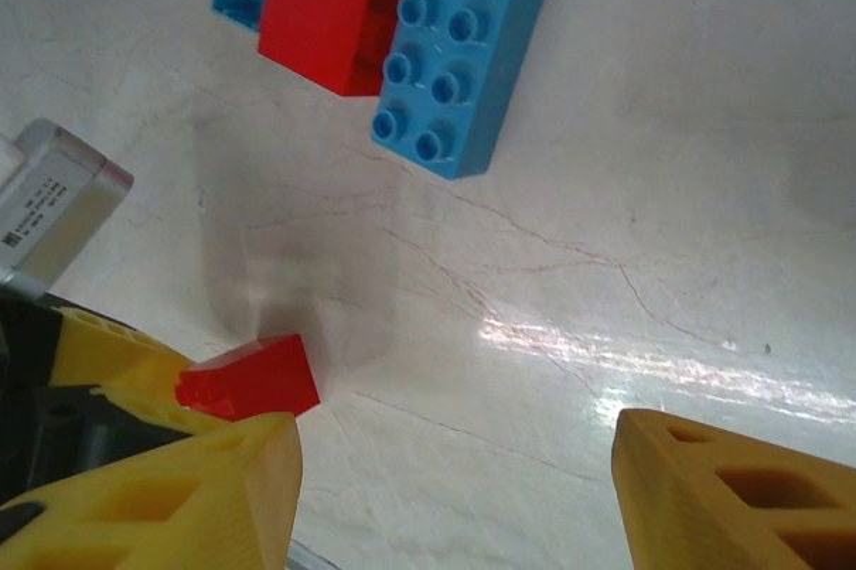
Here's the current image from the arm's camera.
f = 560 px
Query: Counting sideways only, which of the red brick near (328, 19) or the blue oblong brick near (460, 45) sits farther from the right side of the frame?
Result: the red brick
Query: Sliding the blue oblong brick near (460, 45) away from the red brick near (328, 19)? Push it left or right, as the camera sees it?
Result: right
